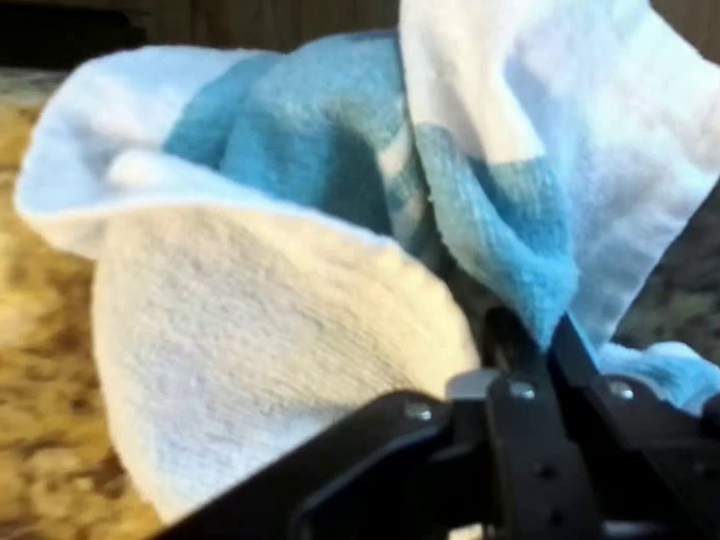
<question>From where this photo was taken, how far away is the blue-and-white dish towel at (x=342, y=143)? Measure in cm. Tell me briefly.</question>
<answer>Estimated at 16.2cm.</answer>
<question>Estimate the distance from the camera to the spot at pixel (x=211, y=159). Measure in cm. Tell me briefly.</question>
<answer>The depth is 16.6cm.</answer>
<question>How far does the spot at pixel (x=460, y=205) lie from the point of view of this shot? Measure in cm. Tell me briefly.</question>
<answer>15.2cm.</answer>
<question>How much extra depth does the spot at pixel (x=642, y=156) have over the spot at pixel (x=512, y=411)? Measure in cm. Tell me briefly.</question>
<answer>Depth difference is 4.8cm.</answer>
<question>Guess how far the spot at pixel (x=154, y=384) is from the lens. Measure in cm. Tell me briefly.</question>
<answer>16.2cm.</answer>
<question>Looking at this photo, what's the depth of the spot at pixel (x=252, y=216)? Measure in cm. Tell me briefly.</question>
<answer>The spot at pixel (x=252, y=216) sits about 15.6cm away.</answer>
